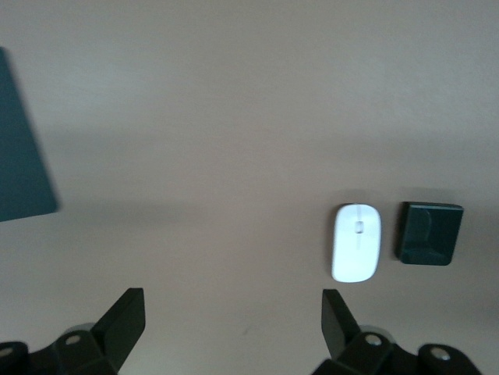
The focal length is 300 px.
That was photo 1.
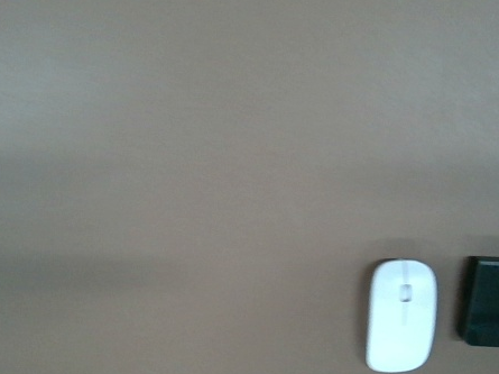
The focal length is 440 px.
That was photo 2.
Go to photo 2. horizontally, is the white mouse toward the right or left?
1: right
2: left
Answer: 1
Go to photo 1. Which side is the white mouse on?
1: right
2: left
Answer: 1
